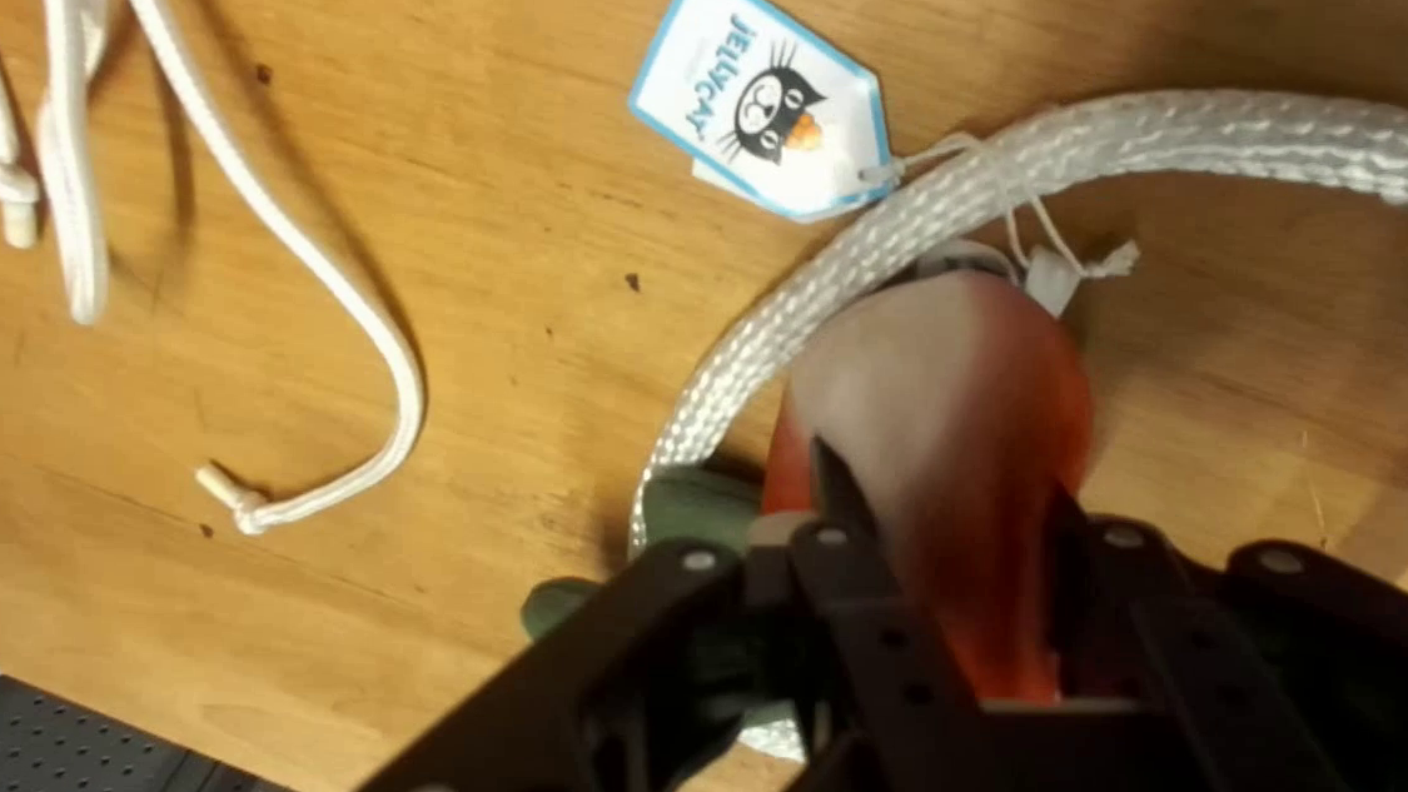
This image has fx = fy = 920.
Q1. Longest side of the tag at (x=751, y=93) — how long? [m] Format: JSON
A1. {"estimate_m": 0.053}

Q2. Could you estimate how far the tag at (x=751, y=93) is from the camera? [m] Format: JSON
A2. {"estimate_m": 0.175}

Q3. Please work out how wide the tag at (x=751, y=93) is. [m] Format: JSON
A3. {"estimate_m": 0.035}

